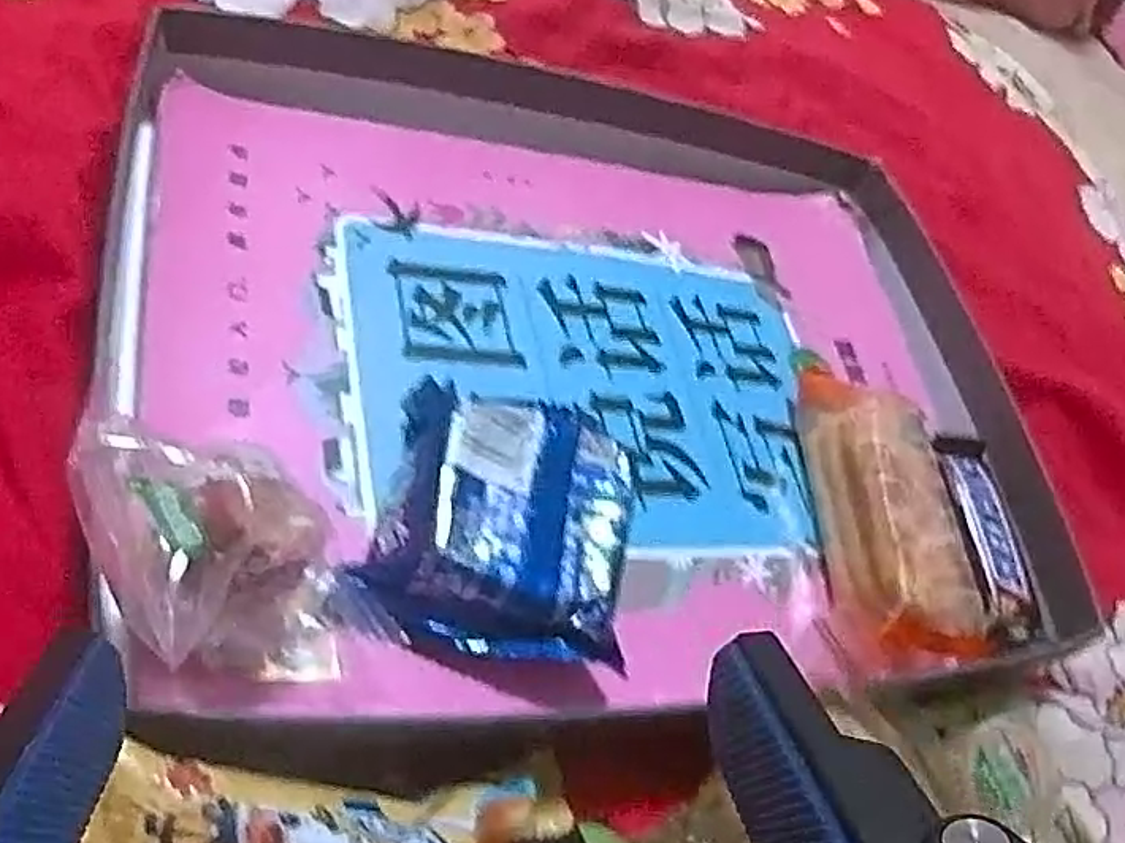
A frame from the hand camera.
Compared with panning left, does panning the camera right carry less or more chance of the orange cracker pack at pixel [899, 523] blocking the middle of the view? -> more
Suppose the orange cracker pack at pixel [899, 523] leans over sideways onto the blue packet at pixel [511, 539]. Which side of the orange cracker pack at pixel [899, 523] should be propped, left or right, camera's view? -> left
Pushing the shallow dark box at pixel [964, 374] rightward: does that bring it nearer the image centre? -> no
